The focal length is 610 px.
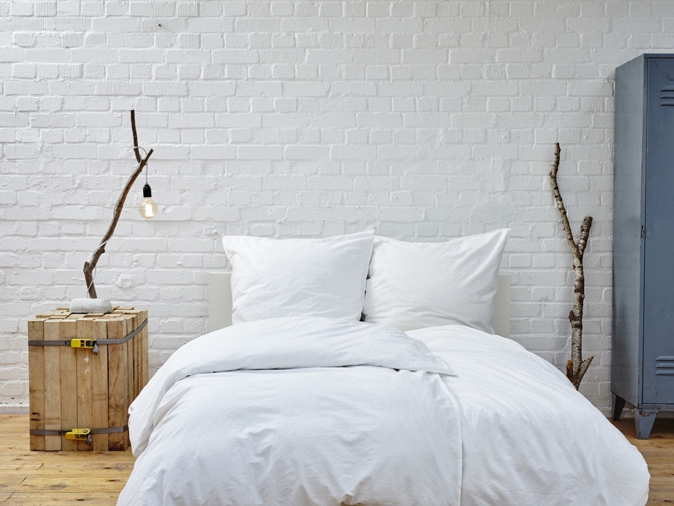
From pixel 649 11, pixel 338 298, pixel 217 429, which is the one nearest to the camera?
pixel 217 429

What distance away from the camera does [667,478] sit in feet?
7.93

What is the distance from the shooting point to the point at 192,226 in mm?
3148

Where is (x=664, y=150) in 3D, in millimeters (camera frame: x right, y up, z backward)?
(1501, 470, -2835)

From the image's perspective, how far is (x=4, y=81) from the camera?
3074mm

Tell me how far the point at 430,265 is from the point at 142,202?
4.86 ft

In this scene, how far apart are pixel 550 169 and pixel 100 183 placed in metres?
2.32

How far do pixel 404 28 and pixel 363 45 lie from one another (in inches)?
8.9

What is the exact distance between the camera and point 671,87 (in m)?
2.82

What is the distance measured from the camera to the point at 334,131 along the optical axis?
314cm

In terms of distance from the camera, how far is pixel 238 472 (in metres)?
1.47

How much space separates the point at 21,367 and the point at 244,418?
2119 mm

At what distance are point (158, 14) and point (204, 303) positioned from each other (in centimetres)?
148

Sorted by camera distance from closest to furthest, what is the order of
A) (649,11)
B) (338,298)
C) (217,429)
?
(217,429) < (338,298) < (649,11)

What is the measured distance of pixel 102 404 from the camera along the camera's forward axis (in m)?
2.61

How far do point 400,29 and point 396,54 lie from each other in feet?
0.41

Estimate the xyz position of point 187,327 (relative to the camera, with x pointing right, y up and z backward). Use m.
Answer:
(-0.78, -0.39, -3.17)

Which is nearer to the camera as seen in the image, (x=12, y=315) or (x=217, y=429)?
(x=217, y=429)

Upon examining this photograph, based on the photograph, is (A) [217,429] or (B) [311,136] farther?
(B) [311,136]

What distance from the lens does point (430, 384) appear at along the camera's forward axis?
1.73m

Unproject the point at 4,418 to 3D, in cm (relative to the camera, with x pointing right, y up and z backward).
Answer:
(-169, -84, -307)

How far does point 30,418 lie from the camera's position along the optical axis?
8.66ft

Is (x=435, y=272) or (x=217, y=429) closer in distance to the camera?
(x=217, y=429)
